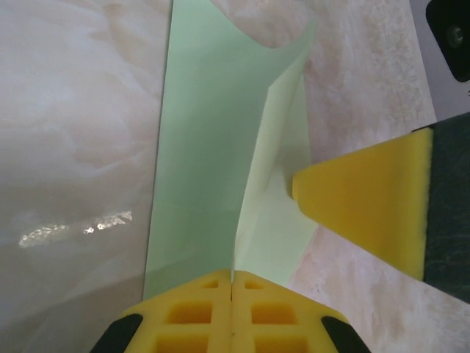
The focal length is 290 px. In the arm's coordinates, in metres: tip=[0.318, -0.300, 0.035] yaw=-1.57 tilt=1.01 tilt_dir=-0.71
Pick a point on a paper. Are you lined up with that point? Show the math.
Paper: at (198, 147)
Where the gripper would land, going straight down: (232, 284)
Error right in the picture ≈ 0.000 m
Error up in the picture ≈ 0.052 m
Picture right, in the arm's axes = (cos(yaw), sin(yaw)) = (cos(-1.57), sin(-1.57)) = (0.001, -1.000)
Picture up, in the arm's axes = (-sin(yaw), cos(yaw)) = (1.000, 0.001)
Move = error right · picture right + error up · picture up = 0.000 · (0.001, -1.000) + 0.052 · (1.000, 0.001) = (0.052, 0.000) m
New position = tip + move = (0.318, -0.300) + (0.052, 0.000) = (0.370, -0.300) m
Distance to move = √(0.052² + 0.000²) = 0.052 m
Lined up (within 0.02 m)? 0.052 ≥ 0.02, so no
